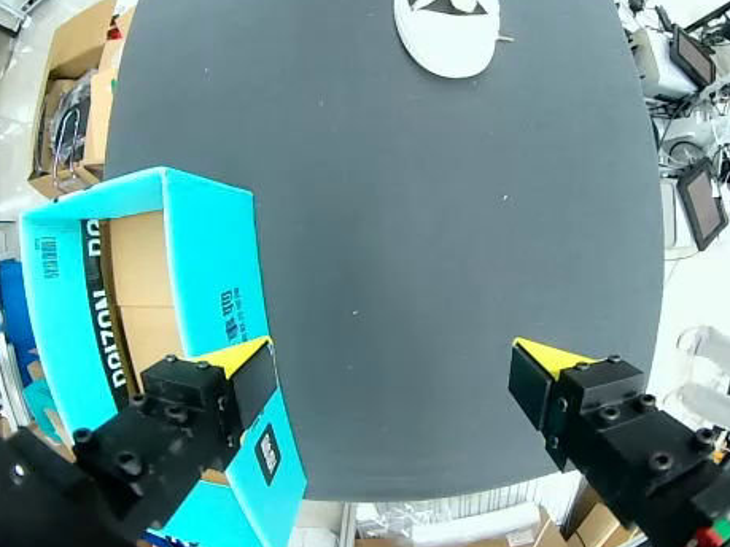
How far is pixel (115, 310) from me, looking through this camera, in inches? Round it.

I'd estimate 13 in.

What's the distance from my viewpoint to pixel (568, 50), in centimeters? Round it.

Around 27 cm.

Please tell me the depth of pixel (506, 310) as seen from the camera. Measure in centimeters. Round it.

That's 31 cm.

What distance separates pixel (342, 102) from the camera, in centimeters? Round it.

Close to 29 cm.

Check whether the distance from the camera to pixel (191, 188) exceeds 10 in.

No.

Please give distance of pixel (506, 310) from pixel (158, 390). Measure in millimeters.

Approximately 309 mm.

